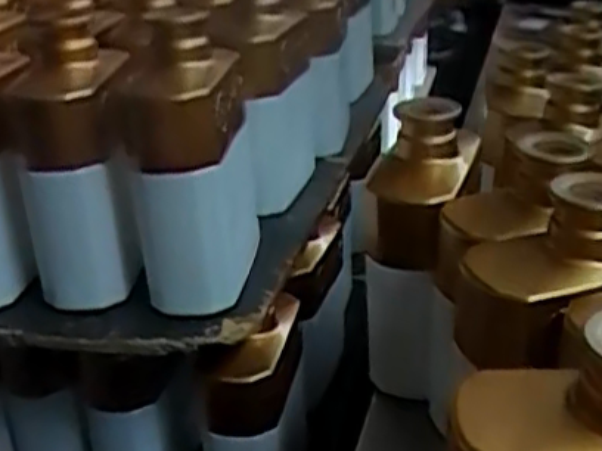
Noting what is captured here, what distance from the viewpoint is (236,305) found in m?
0.501

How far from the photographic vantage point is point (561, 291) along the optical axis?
33.5 centimetres

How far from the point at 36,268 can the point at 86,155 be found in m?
0.084

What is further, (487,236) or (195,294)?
(195,294)

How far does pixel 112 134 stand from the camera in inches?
18.47

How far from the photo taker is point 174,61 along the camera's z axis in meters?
0.465

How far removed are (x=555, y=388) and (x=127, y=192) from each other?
0.897 feet

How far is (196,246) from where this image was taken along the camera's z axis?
482 millimetres

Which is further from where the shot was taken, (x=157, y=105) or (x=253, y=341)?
(x=253, y=341)

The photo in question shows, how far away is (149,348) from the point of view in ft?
1.556

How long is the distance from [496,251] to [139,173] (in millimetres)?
198

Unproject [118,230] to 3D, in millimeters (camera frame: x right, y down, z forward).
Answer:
(-107, 3, 499)

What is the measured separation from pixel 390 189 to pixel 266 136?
0.183 metres

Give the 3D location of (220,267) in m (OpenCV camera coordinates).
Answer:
(-0.047, 0.025, 0.499)

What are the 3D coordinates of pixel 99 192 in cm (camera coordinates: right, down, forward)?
(-11.3, -1.9, 47.9)

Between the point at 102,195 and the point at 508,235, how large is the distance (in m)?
0.231

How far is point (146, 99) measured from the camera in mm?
474

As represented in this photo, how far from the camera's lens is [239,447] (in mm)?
534

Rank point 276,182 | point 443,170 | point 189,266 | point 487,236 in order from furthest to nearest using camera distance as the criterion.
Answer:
point 276,182 → point 189,266 → point 443,170 → point 487,236

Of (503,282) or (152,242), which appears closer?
(503,282)

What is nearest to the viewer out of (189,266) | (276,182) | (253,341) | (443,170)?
(443,170)

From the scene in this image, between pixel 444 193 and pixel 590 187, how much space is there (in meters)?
0.091

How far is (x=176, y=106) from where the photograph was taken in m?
0.465
